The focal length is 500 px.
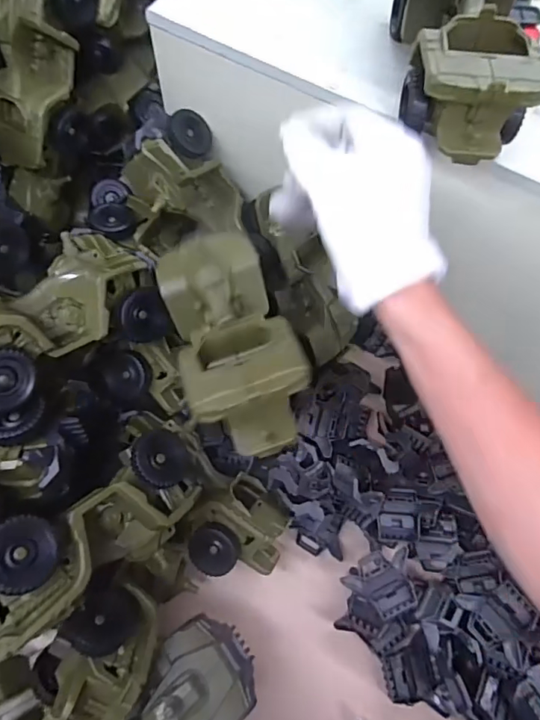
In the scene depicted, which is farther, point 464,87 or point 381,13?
point 381,13

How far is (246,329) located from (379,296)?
0.106 meters

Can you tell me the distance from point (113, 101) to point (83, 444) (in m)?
0.362

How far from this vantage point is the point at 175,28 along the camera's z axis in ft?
1.351

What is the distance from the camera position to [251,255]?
0.386 meters

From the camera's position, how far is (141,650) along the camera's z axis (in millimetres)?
358

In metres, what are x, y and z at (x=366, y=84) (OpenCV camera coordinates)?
(0.078, -0.222, 0.391)

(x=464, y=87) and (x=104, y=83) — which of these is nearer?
(x=464, y=87)

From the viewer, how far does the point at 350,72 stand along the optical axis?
0.401 m

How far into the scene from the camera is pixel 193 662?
1.240ft

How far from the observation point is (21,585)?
0.980 ft

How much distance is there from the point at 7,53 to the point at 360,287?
15.51 inches

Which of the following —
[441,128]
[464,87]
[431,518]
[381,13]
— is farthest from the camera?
[431,518]

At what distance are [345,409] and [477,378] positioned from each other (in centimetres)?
26.8

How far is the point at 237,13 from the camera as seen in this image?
1.380 ft

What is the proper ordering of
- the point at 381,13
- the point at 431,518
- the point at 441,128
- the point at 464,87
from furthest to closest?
the point at 431,518 → the point at 381,13 → the point at 441,128 → the point at 464,87

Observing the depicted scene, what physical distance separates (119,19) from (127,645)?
1.782 feet

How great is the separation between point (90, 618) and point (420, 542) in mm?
310

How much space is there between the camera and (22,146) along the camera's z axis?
1.525 feet

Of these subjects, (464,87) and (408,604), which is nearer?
(464,87)

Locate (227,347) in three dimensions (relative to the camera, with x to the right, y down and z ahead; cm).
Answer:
(-3.0, -0.9, 34.6)

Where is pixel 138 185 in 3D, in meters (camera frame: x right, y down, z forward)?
(-0.130, -0.172, 0.484)

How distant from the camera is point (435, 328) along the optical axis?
0.263 m
